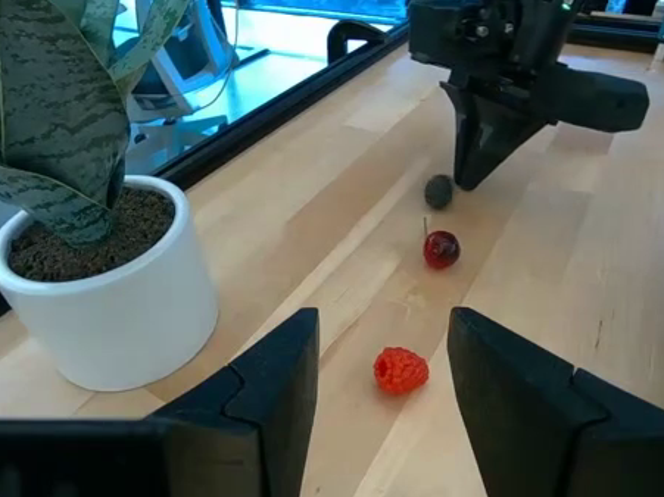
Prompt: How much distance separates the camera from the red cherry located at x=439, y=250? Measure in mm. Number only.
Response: 295

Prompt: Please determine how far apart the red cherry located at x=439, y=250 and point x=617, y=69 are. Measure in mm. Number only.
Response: 413

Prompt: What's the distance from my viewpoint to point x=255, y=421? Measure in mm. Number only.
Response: 60

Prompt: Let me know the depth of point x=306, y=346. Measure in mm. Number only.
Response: 86

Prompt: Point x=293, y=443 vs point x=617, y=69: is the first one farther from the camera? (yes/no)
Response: no

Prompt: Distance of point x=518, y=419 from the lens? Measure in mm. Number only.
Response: 72

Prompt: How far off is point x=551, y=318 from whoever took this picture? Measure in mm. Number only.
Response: 265

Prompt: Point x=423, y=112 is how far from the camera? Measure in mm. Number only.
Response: 478

